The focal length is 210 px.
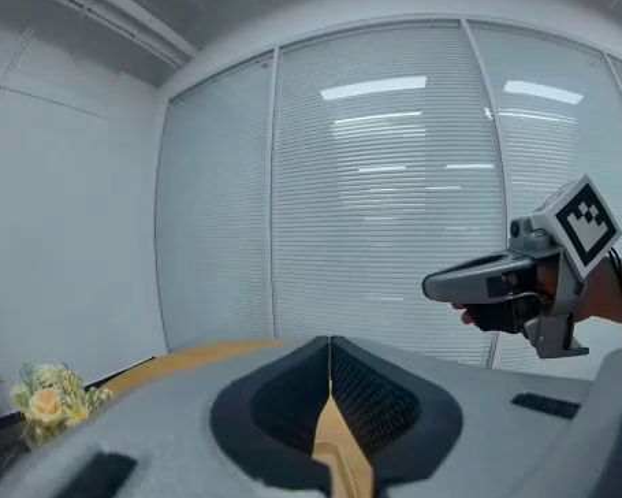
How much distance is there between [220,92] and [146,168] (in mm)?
895

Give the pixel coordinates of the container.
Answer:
(338, 476)

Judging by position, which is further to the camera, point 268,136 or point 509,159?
point 268,136

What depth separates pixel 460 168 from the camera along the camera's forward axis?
0.721m

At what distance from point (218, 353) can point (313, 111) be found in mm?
1234

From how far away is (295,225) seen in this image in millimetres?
1012

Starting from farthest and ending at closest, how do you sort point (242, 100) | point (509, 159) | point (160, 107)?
point (160, 107), point (242, 100), point (509, 159)

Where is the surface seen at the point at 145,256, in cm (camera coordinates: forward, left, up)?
(146.9, 135.7, -7.6)

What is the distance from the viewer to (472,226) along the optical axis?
0.722m

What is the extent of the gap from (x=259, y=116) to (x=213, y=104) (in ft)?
1.568

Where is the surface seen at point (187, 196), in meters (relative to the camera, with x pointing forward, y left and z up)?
(1.309, 0.860, 0.356)

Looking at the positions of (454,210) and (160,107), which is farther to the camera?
(160,107)

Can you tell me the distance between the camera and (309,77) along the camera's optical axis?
37.03 inches

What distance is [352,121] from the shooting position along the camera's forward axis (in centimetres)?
87.7

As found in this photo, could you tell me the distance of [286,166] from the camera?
1.014m

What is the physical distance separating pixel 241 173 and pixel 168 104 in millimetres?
1247

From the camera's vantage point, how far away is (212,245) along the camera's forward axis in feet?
4.034

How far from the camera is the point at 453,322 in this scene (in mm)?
775
